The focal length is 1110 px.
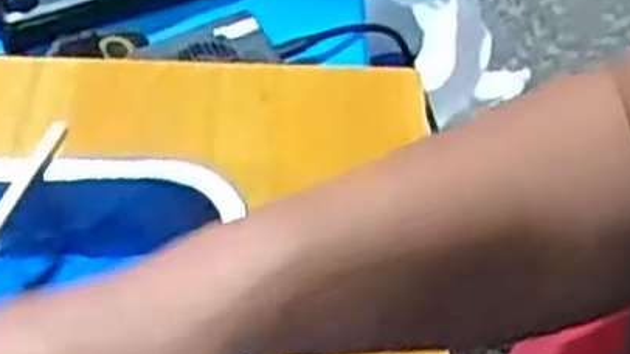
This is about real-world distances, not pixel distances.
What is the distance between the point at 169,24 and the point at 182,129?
20.0 cm

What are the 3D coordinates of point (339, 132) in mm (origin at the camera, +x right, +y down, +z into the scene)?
(12, -23, 559)

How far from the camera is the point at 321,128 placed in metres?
0.56

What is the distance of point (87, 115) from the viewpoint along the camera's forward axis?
1.794 feet

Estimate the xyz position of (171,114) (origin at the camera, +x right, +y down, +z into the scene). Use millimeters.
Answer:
(-71, -31, 548)

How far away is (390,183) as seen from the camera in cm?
35.2

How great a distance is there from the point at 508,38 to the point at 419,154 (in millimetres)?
1244

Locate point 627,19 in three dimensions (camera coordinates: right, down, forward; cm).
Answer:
(48.1, -24.4, 171.5)

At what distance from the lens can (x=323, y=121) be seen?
55.9 centimetres

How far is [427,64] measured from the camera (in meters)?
1.14

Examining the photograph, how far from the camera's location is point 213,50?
25.64 inches

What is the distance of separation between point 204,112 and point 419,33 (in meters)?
0.65

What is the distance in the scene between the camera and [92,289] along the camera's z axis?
0.29 m

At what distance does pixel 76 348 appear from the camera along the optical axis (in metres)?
0.27

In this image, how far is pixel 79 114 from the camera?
1.792 feet
